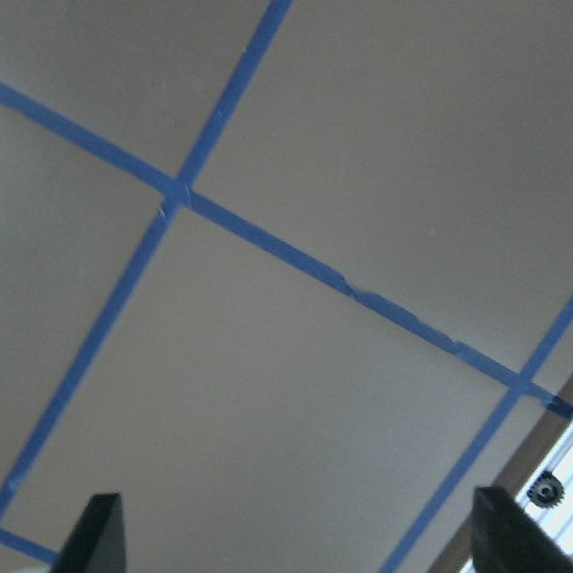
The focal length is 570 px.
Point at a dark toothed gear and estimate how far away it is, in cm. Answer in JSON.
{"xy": [547, 493], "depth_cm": 36.3}
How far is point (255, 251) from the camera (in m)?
0.33
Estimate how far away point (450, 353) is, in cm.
34.7
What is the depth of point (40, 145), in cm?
30.5
